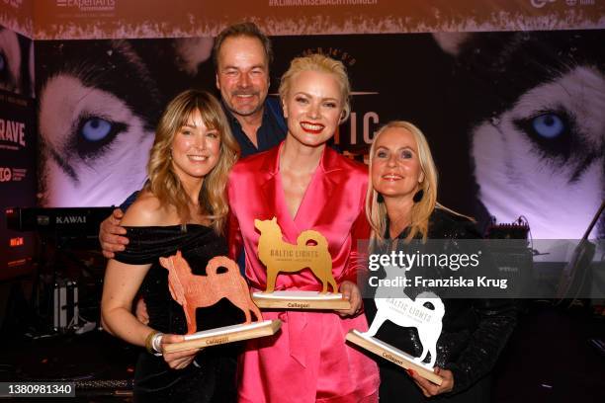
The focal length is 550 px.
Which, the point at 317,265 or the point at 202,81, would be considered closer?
the point at 317,265

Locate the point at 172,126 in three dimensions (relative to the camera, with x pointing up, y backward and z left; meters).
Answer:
(0.28, -2.04, 0.48)

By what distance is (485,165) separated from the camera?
7082mm

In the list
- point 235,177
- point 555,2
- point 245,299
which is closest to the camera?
point 245,299

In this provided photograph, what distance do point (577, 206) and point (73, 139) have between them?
670 centimetres

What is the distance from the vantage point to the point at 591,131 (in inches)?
276

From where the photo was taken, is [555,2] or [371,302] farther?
[555,2]

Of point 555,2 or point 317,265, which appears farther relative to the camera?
point 555,2

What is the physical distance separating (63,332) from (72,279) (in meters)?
0.83

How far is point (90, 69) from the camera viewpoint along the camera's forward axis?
24.2 ft

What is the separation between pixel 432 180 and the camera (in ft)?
6.66

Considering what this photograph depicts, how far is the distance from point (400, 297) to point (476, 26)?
19.7 ft

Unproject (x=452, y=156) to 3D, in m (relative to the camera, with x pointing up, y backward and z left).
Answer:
(0.58, -7.09, -1.92)

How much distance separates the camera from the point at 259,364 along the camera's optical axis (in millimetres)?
2062

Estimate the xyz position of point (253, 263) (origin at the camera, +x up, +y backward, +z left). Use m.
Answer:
(-0.24, -2.15, 0.19)

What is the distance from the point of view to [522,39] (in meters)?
6.96

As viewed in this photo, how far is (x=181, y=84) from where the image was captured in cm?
725

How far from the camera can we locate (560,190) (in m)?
7.10

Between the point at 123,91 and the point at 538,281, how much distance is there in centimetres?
598

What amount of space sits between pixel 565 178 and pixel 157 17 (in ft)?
18.6

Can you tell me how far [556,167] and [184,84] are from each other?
4915 millimetres

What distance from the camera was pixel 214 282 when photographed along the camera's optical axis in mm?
1833

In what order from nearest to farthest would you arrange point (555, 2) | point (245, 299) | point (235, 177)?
point (245, 299) < point (235, 177) < point (555, 2)
